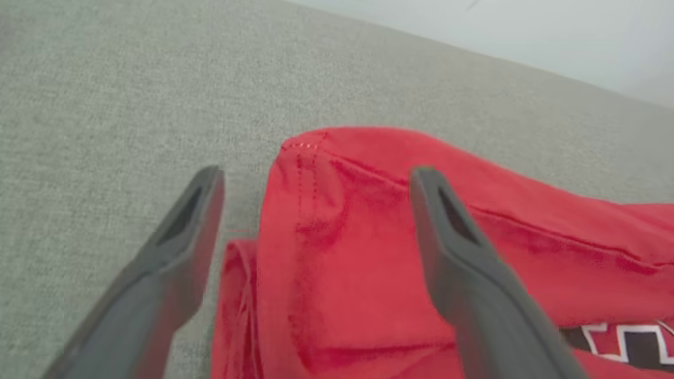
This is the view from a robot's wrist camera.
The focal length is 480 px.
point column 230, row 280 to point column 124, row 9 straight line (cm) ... 18.6
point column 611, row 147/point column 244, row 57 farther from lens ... point column 611, row 147
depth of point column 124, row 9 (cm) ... 25.5
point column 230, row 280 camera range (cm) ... 15.8
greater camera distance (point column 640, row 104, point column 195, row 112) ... point column 640, row 104
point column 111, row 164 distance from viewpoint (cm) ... 17.6
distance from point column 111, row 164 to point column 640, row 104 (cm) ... 49.3
